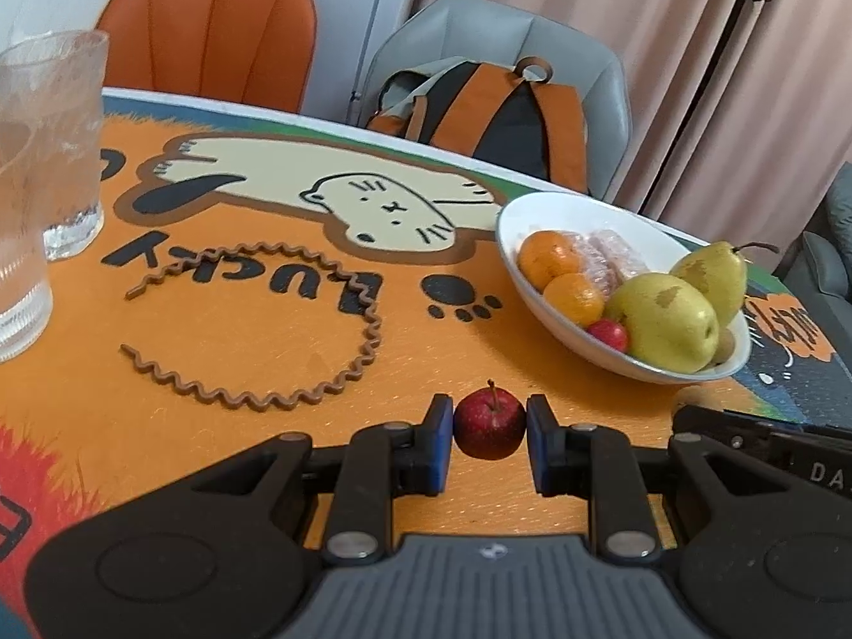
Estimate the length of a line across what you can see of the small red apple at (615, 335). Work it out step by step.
True size: about 2.4 cm
Edges: (593, 323), (628, 342)
Size in the image = sqrt((628 - 593)^2 + (342 - 323)^2) = 40 px
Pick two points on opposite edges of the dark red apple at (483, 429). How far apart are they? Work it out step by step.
True size: about 2.2 cm
Edges: (462, 451), (515, 397)
Size in the image = sqrt((515 - 462)^2 + (451 - 397)^2) = 76 px
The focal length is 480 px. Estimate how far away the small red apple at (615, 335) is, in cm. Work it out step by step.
Distance from the camera = focal length * true size / size in the image = 480 * 2.4 / 40 = 28.8 cm
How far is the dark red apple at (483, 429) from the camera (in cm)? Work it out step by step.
Distance from the camera = focal length * true size / size in the image = 480 * 2.2 / 76 = 13.9 cm
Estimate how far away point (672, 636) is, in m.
0.04
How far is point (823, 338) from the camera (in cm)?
47.3
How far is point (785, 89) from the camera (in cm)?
139.8
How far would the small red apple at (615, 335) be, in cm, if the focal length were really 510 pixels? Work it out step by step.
Distance from the camera = focal length * true size / size in the image = 510 * 2.4 / 40 = 30.6 cm
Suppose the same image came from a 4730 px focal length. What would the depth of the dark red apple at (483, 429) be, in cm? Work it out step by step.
Distance from the camera = focal length * true size / size in the image = 4730 * 2.2 / 76 = 136.9 cm
